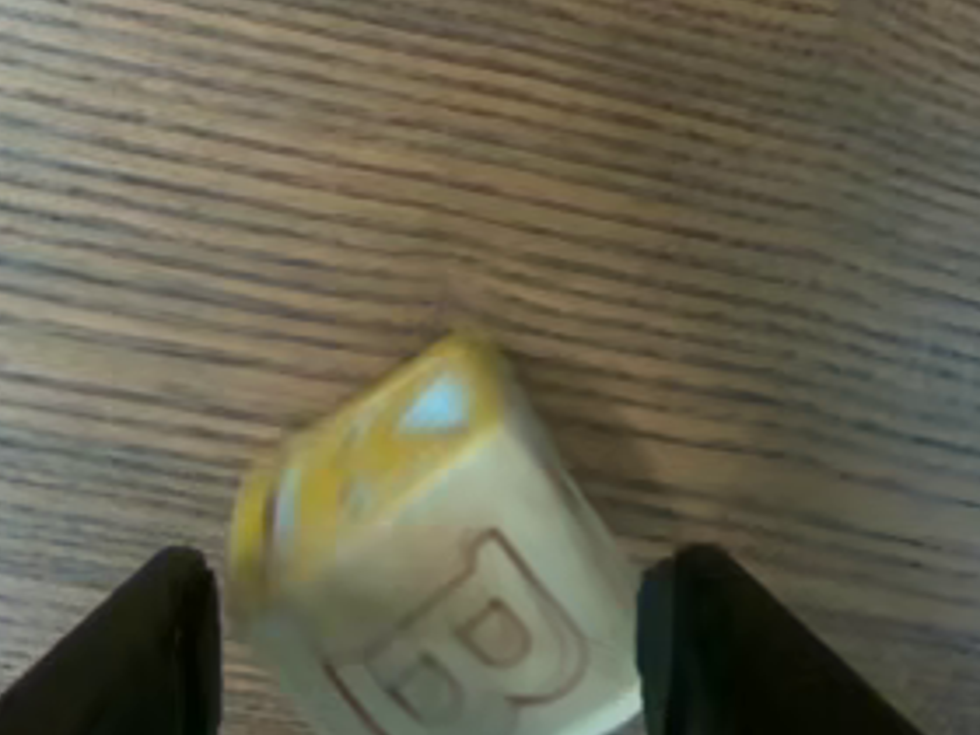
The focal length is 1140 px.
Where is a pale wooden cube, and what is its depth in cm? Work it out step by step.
Position in the image: (428, 565)
Endpoints: (292, 696), (587, 508)
Size in pixels = √((587 - 292)² + (696 - 508)²) = 350 px
Actual size ≈ 3.3 cm
Distance = focal length × actual size / size in pixels = 1140 × 3.3 / 350 = 10.7 cm
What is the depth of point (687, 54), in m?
0.123
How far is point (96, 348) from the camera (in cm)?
12.3
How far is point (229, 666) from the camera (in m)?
0.129
